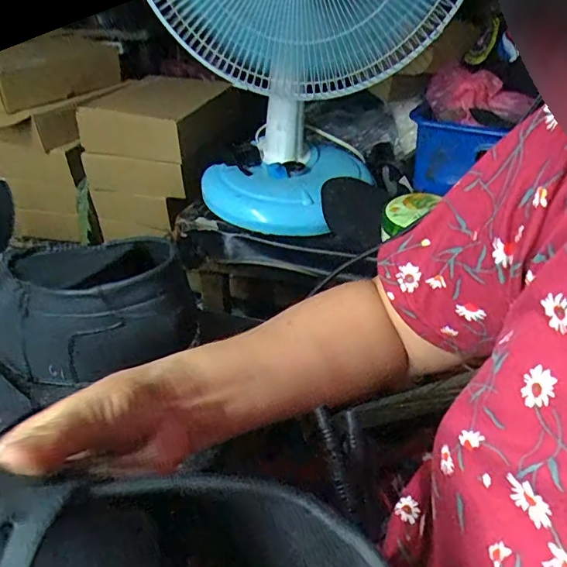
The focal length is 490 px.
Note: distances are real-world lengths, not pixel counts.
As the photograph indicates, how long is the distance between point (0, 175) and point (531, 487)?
1.192 metres

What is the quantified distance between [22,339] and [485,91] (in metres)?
0.671

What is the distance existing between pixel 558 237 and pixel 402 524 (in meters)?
0.215

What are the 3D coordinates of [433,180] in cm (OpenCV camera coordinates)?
(22.2, -15.2, 71.9)

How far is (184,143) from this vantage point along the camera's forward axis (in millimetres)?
890

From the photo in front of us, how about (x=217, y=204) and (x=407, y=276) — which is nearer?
(x=407, y=276)

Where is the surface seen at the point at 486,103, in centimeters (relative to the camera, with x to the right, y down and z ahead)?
(29.5, -26.1, 70.6)

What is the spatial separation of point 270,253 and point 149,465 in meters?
0.508

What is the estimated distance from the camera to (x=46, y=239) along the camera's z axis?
1175mm

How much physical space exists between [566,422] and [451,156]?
0.560 meters

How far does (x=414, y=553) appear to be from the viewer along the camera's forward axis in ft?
1.011

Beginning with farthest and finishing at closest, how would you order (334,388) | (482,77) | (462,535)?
(482,77)
(334,388)
(462,535)

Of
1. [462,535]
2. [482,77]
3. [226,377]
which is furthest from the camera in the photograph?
[482,77]

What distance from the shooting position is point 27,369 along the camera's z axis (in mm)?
403

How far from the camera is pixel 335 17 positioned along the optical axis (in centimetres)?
55.4

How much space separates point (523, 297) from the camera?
0.239 metres

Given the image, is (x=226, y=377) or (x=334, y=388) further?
(x=334, y=388)

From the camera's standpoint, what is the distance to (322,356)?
0.337 metres

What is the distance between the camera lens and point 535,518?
202 mm

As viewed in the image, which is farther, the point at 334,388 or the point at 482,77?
the point at 482,77

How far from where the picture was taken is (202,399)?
0.951ft

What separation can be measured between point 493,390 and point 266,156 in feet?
2.163

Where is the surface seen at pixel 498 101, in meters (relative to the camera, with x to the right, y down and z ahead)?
(0.315, -0.267, 0.713)
